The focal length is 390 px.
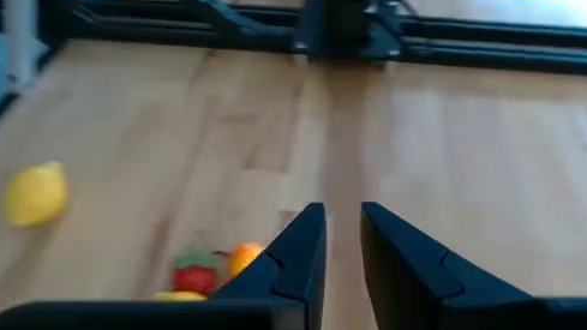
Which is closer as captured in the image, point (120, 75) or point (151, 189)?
point (151, 189)

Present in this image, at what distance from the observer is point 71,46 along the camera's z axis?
0.501 meters

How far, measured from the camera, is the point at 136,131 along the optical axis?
0.407 meters

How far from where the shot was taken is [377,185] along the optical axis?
0.358 metres

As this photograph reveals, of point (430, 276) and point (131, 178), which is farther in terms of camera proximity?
point (131, 178)

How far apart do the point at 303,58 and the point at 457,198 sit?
0.814ft

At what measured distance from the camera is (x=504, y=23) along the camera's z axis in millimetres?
477

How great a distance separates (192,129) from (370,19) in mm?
235

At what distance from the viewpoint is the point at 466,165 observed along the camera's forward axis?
368mm

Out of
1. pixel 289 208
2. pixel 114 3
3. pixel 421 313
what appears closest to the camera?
pixel 421 313

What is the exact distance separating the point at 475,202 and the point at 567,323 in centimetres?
33.9

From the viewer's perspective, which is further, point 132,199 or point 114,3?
point 114,3

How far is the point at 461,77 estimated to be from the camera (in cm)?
44.5

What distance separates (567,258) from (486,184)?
86mm

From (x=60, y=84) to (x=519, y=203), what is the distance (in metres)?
0.503

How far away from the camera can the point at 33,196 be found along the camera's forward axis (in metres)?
0.323

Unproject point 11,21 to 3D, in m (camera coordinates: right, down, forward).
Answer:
(-0.313, -0.160, 0.435)

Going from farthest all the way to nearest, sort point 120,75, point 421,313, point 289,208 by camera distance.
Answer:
point 120,75, point 289,208, point 421,313

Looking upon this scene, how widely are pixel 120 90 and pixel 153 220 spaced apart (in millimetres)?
184

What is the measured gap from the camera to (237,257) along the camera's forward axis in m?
0.295

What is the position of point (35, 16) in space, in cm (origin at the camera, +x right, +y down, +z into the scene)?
(-30.0, -17.4, 45.5)

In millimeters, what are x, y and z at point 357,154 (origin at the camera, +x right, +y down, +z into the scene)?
(63, -11, 380)

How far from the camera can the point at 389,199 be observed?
348 mm
